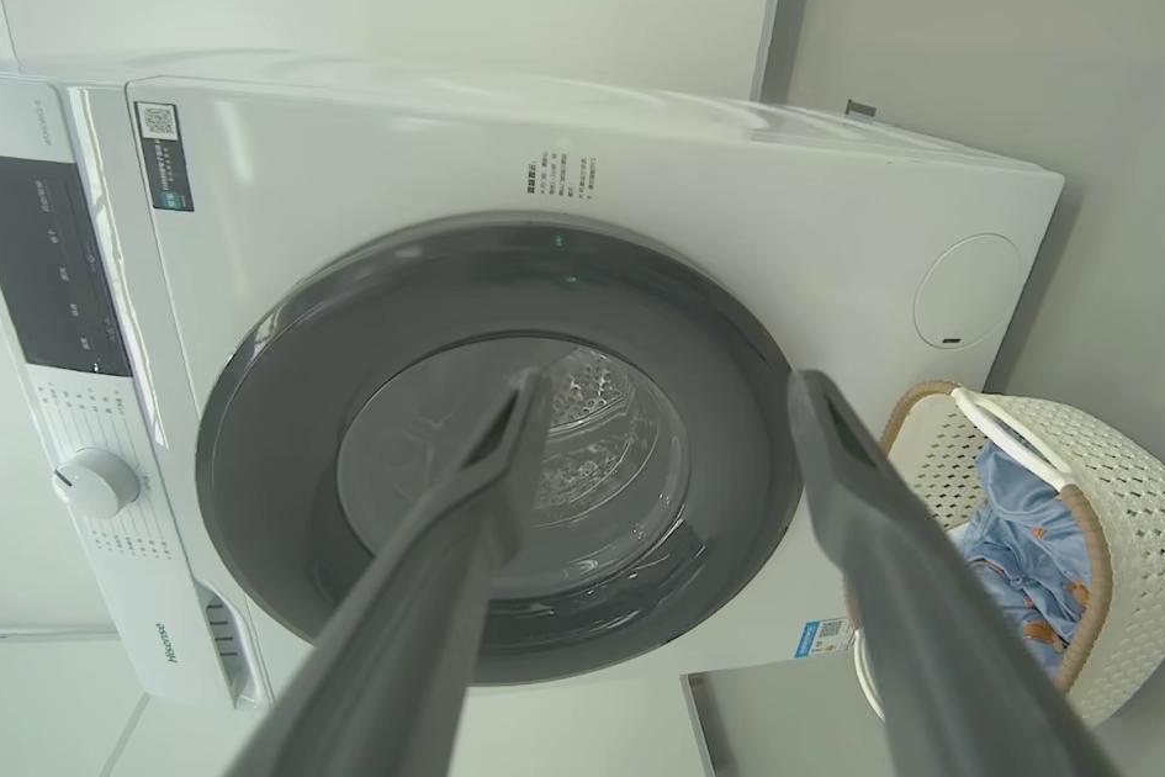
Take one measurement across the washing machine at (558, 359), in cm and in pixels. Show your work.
Physical size ≈ 77.6 cm
Edges: (26, 393), (1002, 332)
Size in pixels = sqrt((1002 - 26)^2 + (393 - 332)^2) = 978 px
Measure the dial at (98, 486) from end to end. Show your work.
Physical size ≈ 5.1 cm
Edges: (73, 455), (118, 511)
Size in pixels = sqrt((118 - 73)^2 + (511 - 455)^2) = 72 px
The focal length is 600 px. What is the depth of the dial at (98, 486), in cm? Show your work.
Distance = focal length * physical size / size in pixels = 600 * 5.1 / 72 = 42.5 cm
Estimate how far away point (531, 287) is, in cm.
40.6
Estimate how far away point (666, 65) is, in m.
0.992
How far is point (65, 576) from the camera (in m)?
1.179
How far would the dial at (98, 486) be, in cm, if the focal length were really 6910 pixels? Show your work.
Distance = focal length * physical size / size in pixels = 6910 * 5.1 / 72 = 489.5 cm
